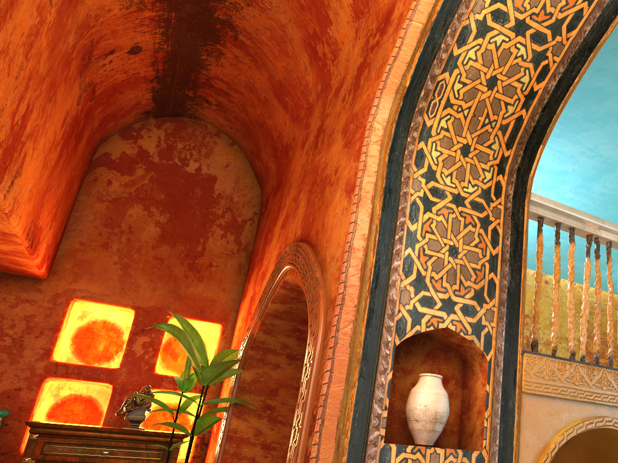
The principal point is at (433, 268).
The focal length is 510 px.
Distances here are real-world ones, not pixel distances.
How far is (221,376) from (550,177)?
166 inches

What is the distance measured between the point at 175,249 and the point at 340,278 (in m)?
4.35

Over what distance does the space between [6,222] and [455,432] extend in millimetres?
3843

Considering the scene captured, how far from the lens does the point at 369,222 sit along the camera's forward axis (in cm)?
290

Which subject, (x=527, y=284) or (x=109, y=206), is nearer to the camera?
(x=109, y=206)

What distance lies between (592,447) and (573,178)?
3197 mm

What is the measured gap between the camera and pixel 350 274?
110 inches

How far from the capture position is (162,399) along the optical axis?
21.9 feet

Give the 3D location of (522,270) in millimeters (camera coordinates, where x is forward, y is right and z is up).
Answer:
(3386, 593, -14)

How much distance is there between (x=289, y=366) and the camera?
5500 millimetres

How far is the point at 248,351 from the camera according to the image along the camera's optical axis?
527 centimetres

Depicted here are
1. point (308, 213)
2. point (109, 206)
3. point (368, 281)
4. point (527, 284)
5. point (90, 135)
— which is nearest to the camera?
point (368, 281)

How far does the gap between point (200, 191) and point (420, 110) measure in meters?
4.68

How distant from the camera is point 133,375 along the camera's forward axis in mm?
5916

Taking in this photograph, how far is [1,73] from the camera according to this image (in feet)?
9.97

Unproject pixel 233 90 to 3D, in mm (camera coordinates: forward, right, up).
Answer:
(6205, -2440, 2146)

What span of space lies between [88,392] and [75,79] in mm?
3774

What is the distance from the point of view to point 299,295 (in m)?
4.83

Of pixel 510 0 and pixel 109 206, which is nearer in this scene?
pixel 510 0

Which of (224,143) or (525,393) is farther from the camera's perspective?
(224,143)

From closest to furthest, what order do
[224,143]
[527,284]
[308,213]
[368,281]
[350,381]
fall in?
[350,381] < [368,281] < [308,213] < [224,143] < [527,284]

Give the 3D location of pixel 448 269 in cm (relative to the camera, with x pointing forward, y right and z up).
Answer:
(309, 10, -1)

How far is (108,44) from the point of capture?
4.83 m
